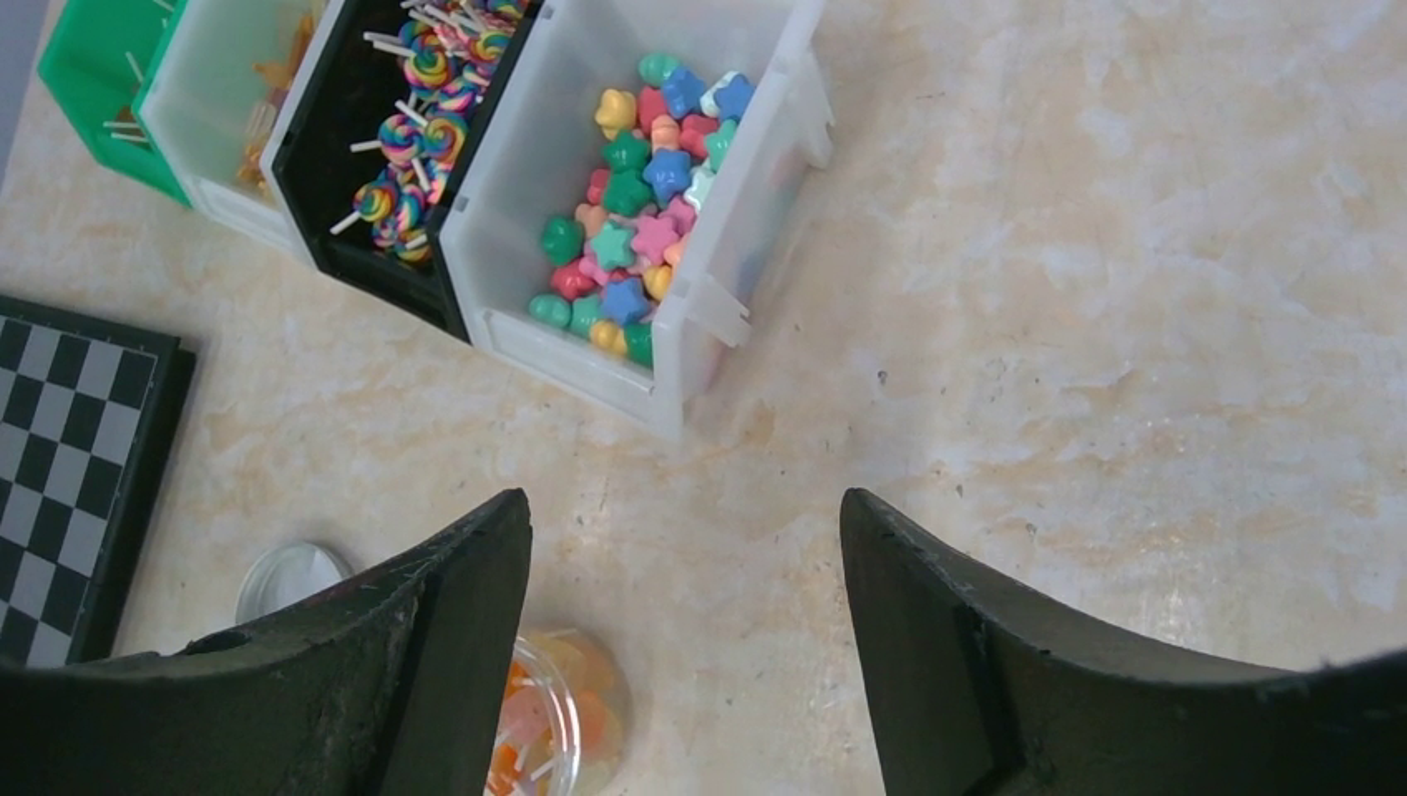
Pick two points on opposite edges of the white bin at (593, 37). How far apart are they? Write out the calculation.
Physical size ≈ 13.1 cm
Edge pixels: (499, 108), (777, 233)
Size in pixels = sqrt((777 - 499)^2 + (233 - 108)^2) = 305 px
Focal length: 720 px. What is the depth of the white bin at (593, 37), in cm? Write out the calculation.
Depth = focal length * physical size / size in pixels = 720 * 13.1 / 305 = 30.9 cm
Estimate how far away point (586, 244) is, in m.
0.348
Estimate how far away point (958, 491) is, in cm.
28.9
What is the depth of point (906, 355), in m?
0.305
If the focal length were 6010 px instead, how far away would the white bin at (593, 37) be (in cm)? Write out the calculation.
Depth = focal length * physical size / size in pixels = 6010 * 13.1 / 305 = 258.1 cm
